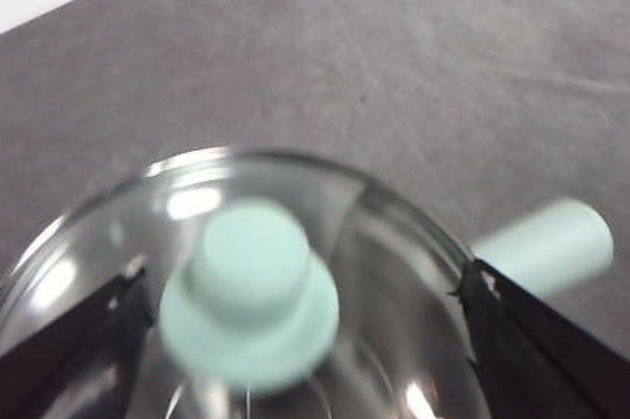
Figure out whether the knob near column 250, row 292 lies left or right of the hand. Answer in a sentence.
I'm going with left.
How far forward along the tool axis does the knob near column 250, row 292 sit relative to the gripper's fingertips? Tell me briefly.
1.6 inches ahead.
gripper cam: up or down to line up with the knob near column 250, row 292? Tell me briefly.
Down, toward the knob near column 250, row 292.
